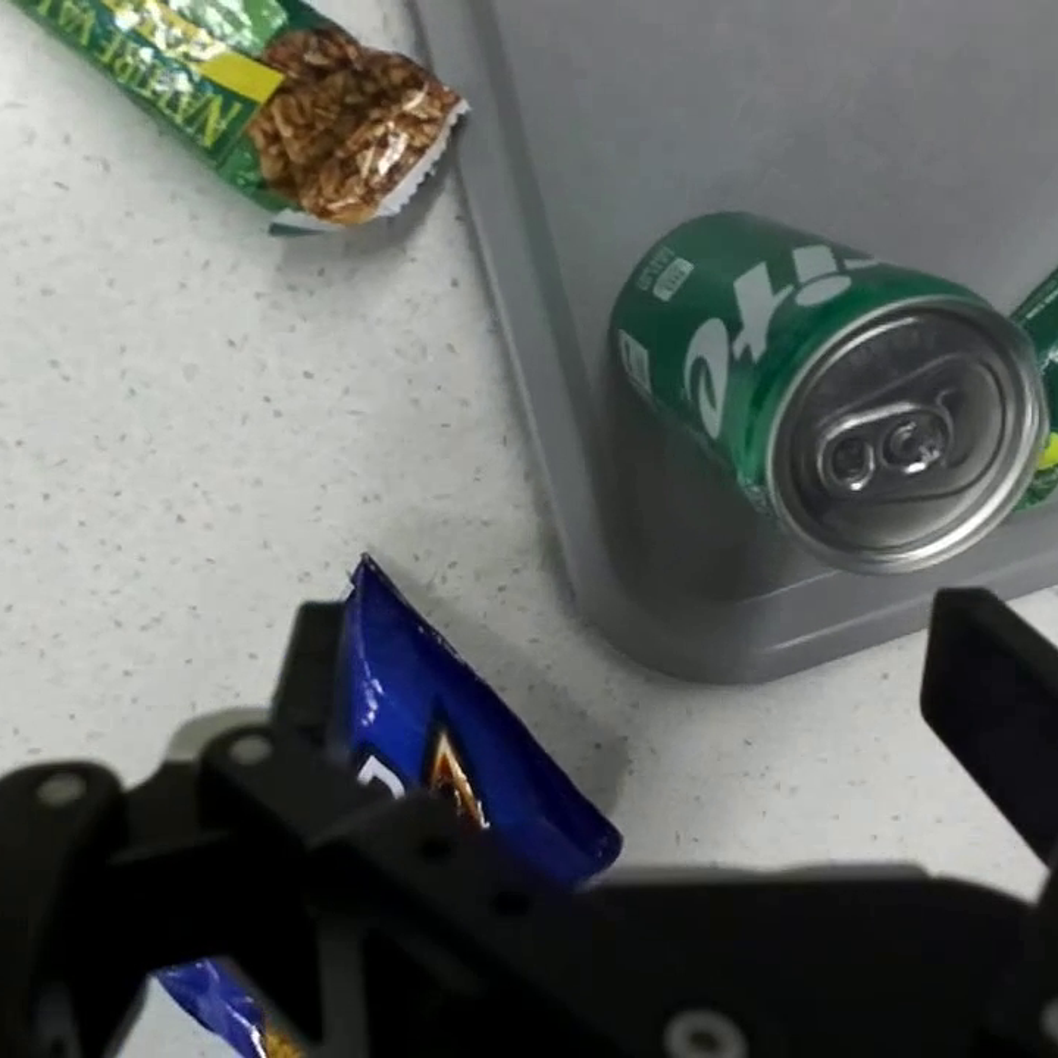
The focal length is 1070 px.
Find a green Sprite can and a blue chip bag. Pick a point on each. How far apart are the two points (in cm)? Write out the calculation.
Green Sprite can: at (842, 372), depth ≈ 19.1 cm
Blue chip bag: at (423, 729), depth ≈ 28.7 cm
Gap in the image plane ≈ 11.2 cm
Depth gap = 28.7 - 19.1 = 9.6 cm
Straight-line distance = √(gap in the image plane² + depth gap²) = √(11.2² + 9.6²) = 14.8 cm
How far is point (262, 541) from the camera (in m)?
0.301
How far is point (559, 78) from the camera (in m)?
0.265
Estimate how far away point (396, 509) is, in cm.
30.3
